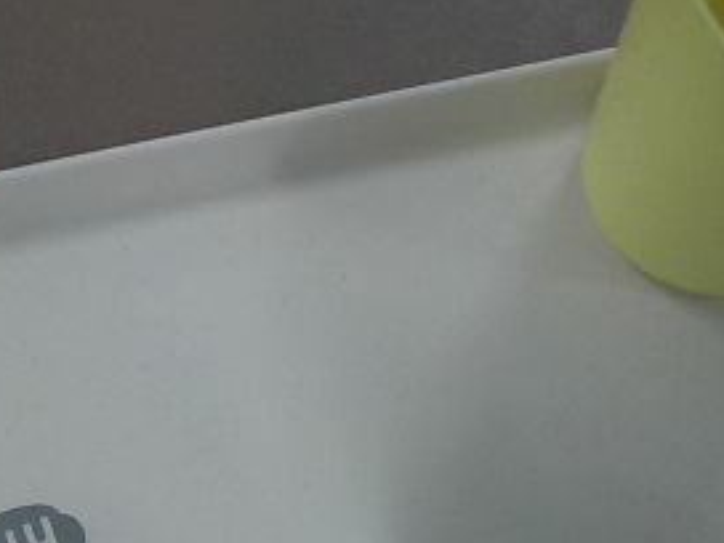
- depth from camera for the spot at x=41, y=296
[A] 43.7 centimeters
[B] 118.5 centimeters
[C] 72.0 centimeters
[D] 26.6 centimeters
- D
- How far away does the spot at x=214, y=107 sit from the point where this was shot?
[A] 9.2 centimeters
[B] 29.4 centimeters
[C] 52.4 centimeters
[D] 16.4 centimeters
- B
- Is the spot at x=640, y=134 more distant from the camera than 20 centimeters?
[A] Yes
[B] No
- A
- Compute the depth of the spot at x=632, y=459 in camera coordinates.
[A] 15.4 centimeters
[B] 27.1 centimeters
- B
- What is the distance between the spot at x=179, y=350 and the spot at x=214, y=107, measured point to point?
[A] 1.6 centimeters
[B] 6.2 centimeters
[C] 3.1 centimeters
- B
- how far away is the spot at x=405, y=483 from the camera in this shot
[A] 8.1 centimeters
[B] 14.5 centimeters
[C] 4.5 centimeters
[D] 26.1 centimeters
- D
